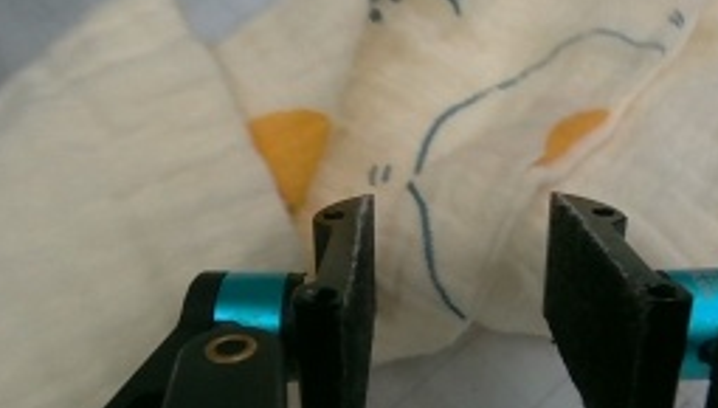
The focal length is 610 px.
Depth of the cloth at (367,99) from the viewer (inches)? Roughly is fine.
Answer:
7
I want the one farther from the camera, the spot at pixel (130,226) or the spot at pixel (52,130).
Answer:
spot at pixel (52,130)
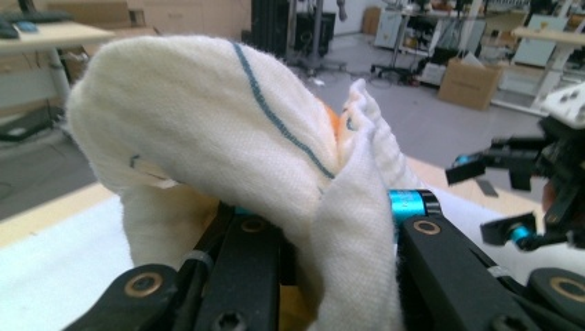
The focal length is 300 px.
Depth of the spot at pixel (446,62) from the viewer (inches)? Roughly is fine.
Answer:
124
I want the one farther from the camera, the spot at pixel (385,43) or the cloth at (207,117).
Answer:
spot at pixel (385,43)
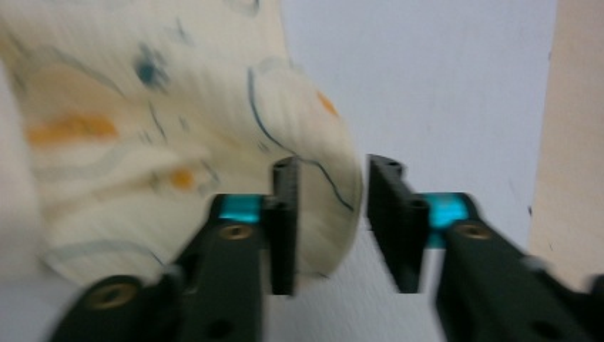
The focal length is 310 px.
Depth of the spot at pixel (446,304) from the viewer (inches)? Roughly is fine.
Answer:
3
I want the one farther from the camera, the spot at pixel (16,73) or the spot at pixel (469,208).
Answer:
spot at pixel (16,73)
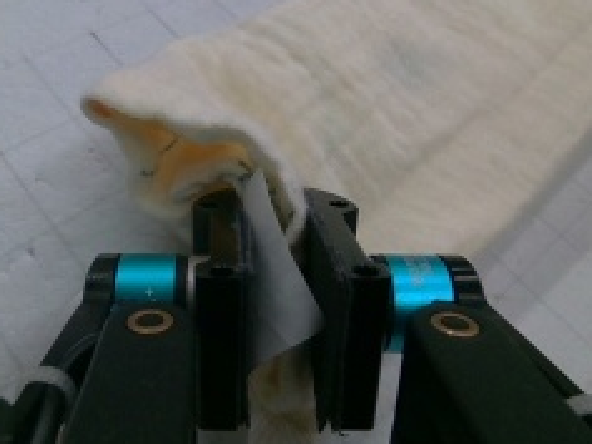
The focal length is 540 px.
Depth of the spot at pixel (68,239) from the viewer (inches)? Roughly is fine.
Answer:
4
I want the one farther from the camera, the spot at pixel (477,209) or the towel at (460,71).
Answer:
towel at (460,71)
